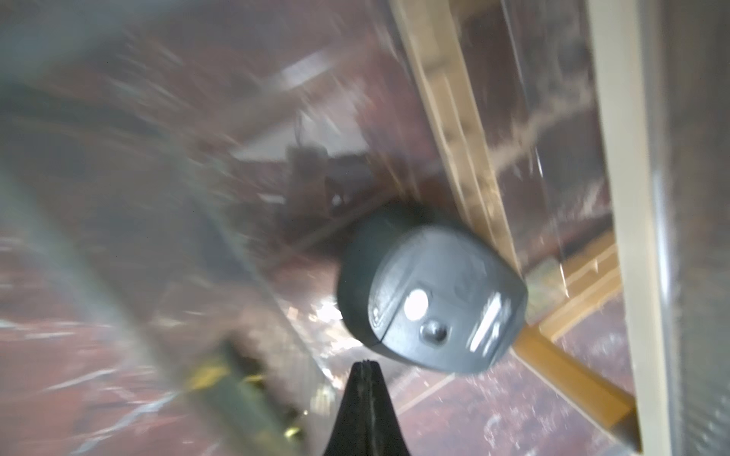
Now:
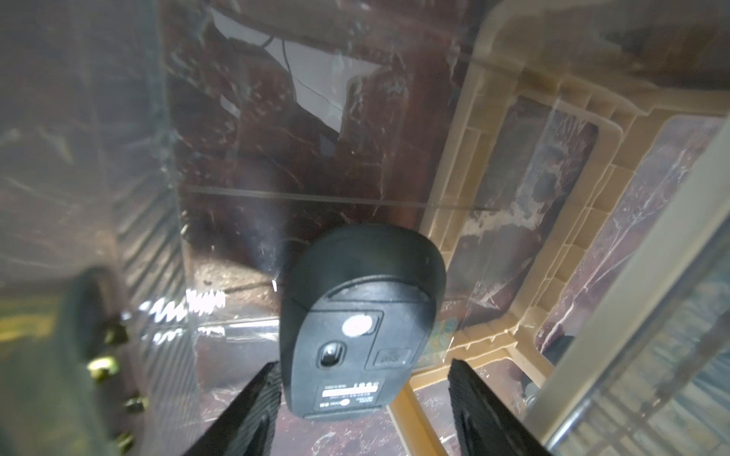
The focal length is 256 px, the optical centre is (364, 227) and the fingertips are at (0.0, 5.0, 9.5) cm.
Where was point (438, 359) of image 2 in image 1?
[560, 294]
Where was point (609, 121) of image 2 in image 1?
out of view
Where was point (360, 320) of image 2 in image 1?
[411, 301]
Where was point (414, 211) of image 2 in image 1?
[437, 176]
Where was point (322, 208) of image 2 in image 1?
[359, 222]
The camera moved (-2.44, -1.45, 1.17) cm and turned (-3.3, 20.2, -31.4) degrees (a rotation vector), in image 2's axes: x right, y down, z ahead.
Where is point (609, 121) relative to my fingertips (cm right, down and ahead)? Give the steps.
Match in image 1: out of view, so can't triangulate
Depth ≈ 17.5 cm
Right of the camera ≈ 16.8 cm
Down from the camera ≈ -6.8 cm
From the fingertips = (right, down, depth) − fingertips = (16.8, -6.8, 17.5) − (0.0, 5.0, 9.5) = (16.8, -11.8, 8.0) cm
Between the fingers? no
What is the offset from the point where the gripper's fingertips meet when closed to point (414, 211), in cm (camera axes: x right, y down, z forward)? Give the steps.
Match in image 1: (437, 176)
Lens distortion: small
Without the rotation = (437, 176) rotated by (3.3, -20.2, 31.4) degrees = (368, 184)
Disparity in x = 368 − 414 = -46 px
Pixels from centre = 368 − 364 = 4 px
Depth = (focal length × move right − pixels from centre × move ahead) ÷ disparity = (256 × (-2.44) − 4 × 1.17) ÷ (-46) = (-624.64 − 4.68) ÷ (-46) = -629.32 ÷ (-46) = 13.7 cm
Right of the camera = (x − centre x) × depth ÷ focal length = (414 − 364) × 13.7 ÷ 256 = 2.7 cm
Down from the camera = (y − centre y) × depth ÷ focal length = (211 − 227) × 13.7 ÷ 256 = -0.9 cm
From the fingertips = (right, down, depth) − fingertips = (2.7, -0.9, 13.7) − (0.0, 5.0, 9.5) = (2.7, -5.9, 4.2) cm
Between the fingers? no
